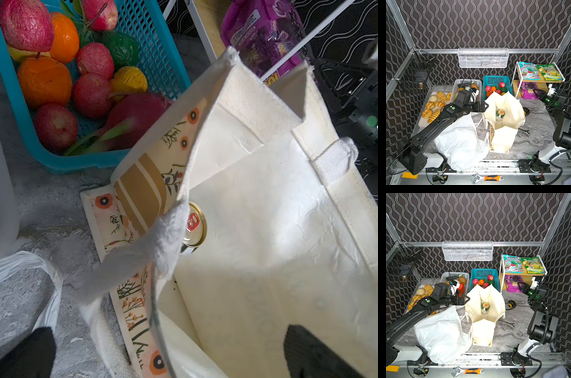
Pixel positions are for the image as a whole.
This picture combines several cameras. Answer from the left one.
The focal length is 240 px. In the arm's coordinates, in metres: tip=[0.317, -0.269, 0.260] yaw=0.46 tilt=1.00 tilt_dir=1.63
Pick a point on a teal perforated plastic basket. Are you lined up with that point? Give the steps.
Teal perforated plastic basket: pixel (160, 56)
Where the gripper would land if it went straight down: (58, 329)
Gap right in the image: about 0.080 m
Gap up in the image: about 0.387 m
Image right, in the arm's axes = (cos(yaw), sin(yaw)) = (cos(0.46), sin(0.46)) = (0.896, 0.444)
Image up, in the arm's axes = (-sin(yaw), cos(yaw)) = (-0.444, 0.896)
Move = gap right * image right + gap up * image up = 0.080 * (0.896, 0.444) + 0.387 * (-0.444, 0.896) = (-0.100, 0.382) m
Goal = tip + move = (0.317, -0.269) + (-0.100, 0.382) = (0.217, 0.113) m
Distance to move = sqrt((-0.100)^2 + 0.382^2) = 0.395 m
Lined up (within 0.02 m)? 0.395 >= 0.02, so no
